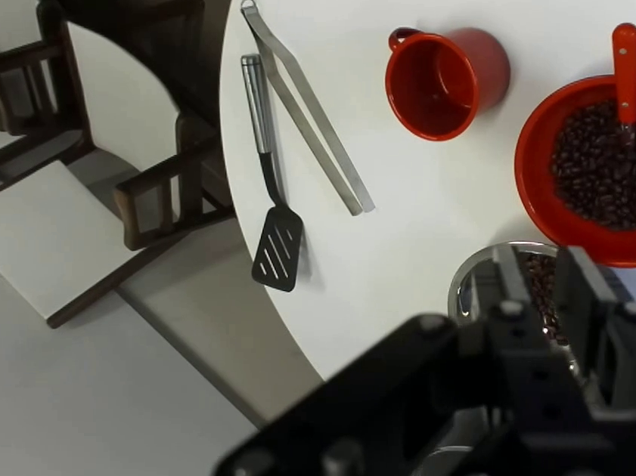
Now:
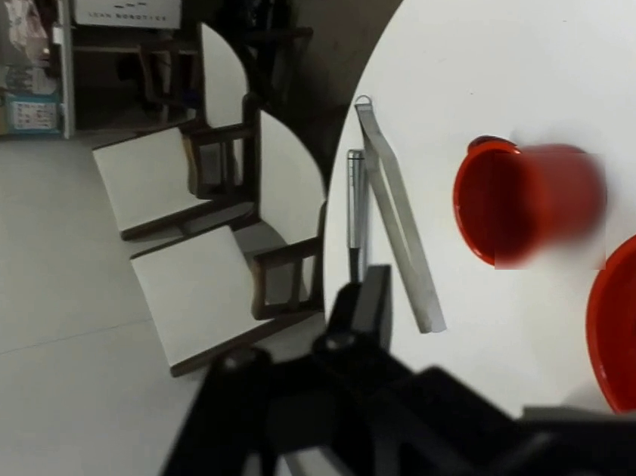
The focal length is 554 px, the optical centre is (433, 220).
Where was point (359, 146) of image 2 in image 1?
[253, 50]
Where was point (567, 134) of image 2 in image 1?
[469, 17]
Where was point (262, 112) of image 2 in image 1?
[70, 24]
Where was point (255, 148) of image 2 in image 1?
[70, 67]
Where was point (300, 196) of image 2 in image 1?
[144, 113]
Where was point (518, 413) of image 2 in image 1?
[453, 260]
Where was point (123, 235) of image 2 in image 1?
out of view
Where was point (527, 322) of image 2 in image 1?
[453, 185]
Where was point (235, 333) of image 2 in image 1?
[110, 270]
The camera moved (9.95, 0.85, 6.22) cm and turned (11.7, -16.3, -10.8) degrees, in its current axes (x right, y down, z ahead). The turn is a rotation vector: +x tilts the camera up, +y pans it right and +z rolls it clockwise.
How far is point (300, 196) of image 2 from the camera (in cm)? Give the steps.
In image 1: (144, 113)
Lens distortion: small
Without the rotation = (144, 113) rotated by (-11.7, 16.3, 10.8) degrees = (338, 200)
Parallax in x = 338 - 300 = 38 px
Pixels from centre = 338 - 433 = -95 px
Depth = (focal length · move right - pixels from centre · move ahead) / parallax = (554 · 9.95 - (-95) · 6.22) / 38 = (5512.3 - (-590.9)) / 38 = 6103.2 / 38 = 160.6 cm
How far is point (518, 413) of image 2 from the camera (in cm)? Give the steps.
In image 1: (453, 260)
Lens distortion: small
Without the rotation = (453, 260) rotated by (-11.7, 16.3, 10.8) degrees = (600, 402)
Parallax in x = 600 - 518 = 82 px
Pixels from centre = 600 - 433 = 167 px
Depth = (focal length · move right - pixels from centre · move ahead) / parallax = (554 · 9.95 - 167 · 6.22) / 82 = (5512.3 - 1038.74) / 82 = 4473.56 / 82 = 54.6 cm
